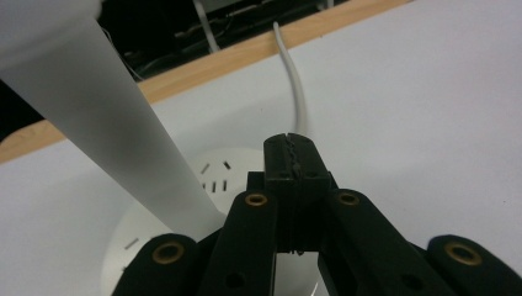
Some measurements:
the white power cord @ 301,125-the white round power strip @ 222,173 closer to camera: white round power strip
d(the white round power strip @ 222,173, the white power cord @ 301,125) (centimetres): 8.2
